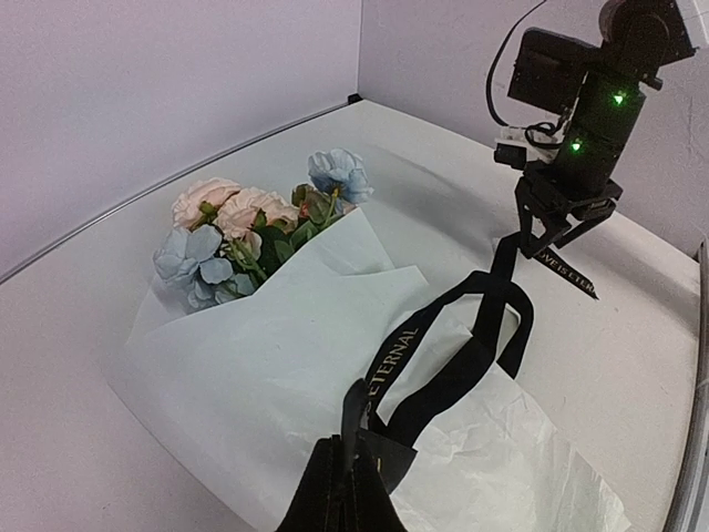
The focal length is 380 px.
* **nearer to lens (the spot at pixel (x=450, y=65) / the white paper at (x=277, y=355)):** the white paper at (x=277, y=355)
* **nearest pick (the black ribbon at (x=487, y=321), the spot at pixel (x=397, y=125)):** the black ribbon at (x=487, y=321)
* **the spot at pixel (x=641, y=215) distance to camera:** 48.2 centimeters
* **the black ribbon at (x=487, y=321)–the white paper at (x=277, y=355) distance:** 21.1 centimeters
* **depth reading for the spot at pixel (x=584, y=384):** 28.8 centimeters
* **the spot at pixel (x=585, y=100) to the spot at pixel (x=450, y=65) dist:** 40.7 centimeters
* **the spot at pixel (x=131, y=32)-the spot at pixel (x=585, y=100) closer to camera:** the spot at pixel (x=585, y=100)
